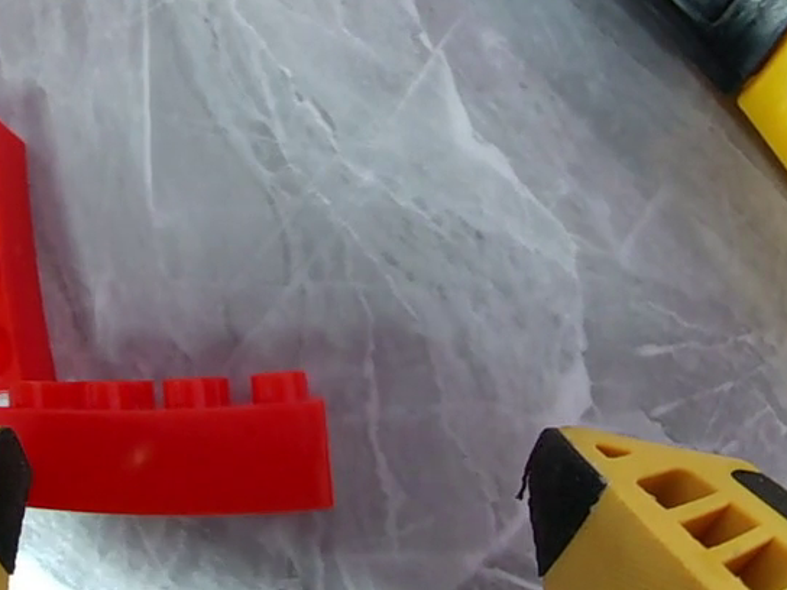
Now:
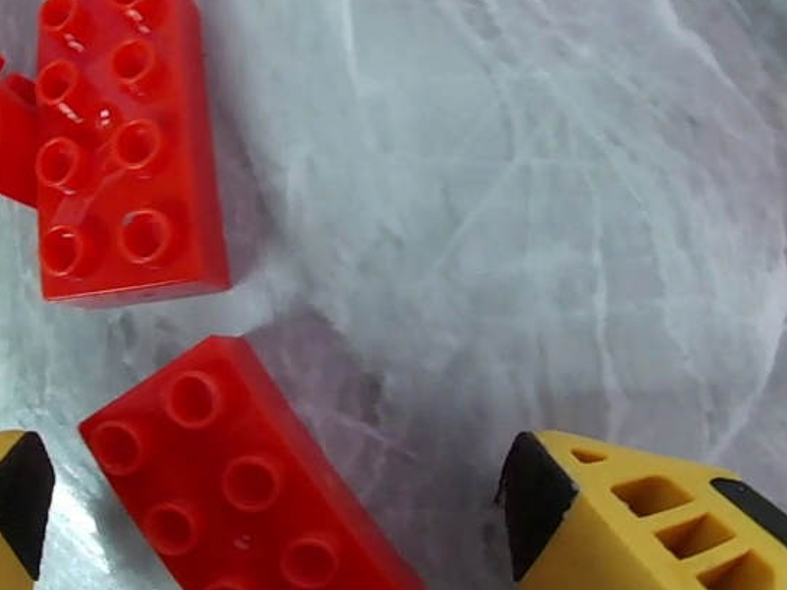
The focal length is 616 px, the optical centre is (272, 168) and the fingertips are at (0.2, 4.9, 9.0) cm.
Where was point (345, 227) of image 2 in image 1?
[142, 343]
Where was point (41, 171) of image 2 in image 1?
out of view
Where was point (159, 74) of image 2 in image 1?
out of view
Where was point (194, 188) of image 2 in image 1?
[11, 316]
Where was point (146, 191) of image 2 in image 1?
out of view
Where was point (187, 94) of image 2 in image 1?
[4, 236]
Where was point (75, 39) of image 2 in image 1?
out of view
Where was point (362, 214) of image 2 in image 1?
[156, 333]
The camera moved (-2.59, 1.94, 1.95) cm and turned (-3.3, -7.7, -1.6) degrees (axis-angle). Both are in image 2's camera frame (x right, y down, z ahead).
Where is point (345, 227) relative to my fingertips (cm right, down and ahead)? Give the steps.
In image 1: (142, 343)
Lens distortion: small
With the camera's turn undone = (142, 343) rotated by (3.3, 7.7, 1.6) degrees = (224, 300)
Shift in x = 224 - 345 = -121 px
Pixels from centre = 224 - 272 = -48 px
Depth = (focal length * move right - pixels from centre * move ahead) / shift = (616 * (-2.59) - (-48) * 1.95) / (-121) = (-1595.44 - (-93.6)) / (-121) = -1501.84 / (-121) = 12.4 cm
Right of the camera = (x - centre x) * depth / focal length = (345 - 272) * 12.4 / 616 = 1.5 cm
Down from the camera = (y - centre y) * depth / focal length = (227 - 168) * 12.4 / 616 = 1.2 cm
Offset = (right, down, depth) - fingertips = (1.5, 1.2, 12.4) - (0.2, 4.9, 9.0) = (1.3, -3.7, 3.4) cm
If I closed now, would that point be between the fingertips? no
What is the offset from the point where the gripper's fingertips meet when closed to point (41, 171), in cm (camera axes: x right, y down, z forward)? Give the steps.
In image 1: out of view, so can't triangulate
Depth ≈ 10.5 cm
Right of the camera ≈ -4.2 cm
Down from the camera ≈ 0.1 cm
Offset = (right, down, depth) - fingertips = (-4.2, 0.1, 10.5) - (0.2, 4.9, 9.0) = (-4.4, -4.8, 1.5) cm
If I closed now, would that point be between the fingertips? no
